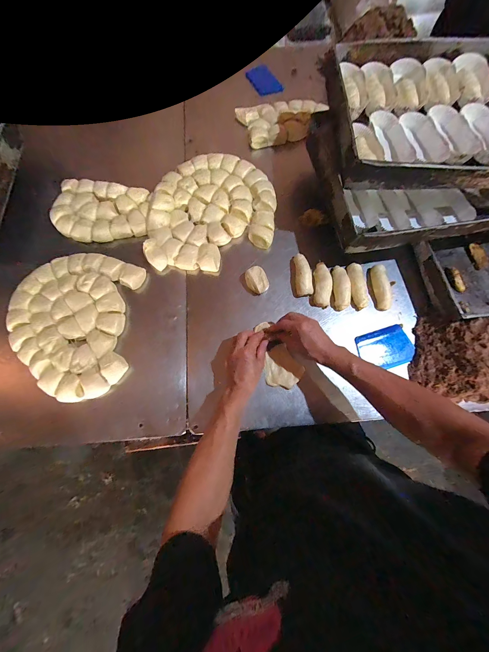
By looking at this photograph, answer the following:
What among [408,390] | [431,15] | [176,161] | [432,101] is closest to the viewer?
[408,390]

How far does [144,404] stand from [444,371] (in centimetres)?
62.7

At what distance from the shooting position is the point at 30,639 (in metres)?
1.226

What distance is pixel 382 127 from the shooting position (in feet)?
1.743

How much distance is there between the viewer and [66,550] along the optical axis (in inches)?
47.90

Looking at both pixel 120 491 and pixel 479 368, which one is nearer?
pixel 479 368

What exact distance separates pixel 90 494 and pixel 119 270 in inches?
52.56

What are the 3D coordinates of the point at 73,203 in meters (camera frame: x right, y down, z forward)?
(-0.439, -0.314, 0.617)

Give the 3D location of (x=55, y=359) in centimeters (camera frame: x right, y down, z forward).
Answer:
(-39.7, 6.9, 50.3)

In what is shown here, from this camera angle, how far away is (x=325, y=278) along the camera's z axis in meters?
0.557

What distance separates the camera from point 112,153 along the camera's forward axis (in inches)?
28.80

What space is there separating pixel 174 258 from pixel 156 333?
188 mm

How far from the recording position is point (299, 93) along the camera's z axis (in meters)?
0.799

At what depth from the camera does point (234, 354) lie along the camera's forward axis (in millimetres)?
451

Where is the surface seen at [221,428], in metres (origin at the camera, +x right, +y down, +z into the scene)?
(-0.039, 0.173, 0.403)

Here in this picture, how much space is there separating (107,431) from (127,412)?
0.189 ft

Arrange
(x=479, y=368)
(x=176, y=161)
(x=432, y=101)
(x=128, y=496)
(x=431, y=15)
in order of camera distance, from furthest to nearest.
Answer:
1. (x=431, y=15)
2. (x=128, y=496)
3. (x=176, y=161)
4. (x=432, y=101)
5. (x=479, y=368)

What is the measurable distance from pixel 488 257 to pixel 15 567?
8.130ft

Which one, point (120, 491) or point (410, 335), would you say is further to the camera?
point (120, 491)

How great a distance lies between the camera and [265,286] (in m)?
0.554

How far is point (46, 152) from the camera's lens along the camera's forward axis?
0.679 m

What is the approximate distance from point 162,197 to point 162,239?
0.119 m

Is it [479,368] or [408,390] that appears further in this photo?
[479,368]
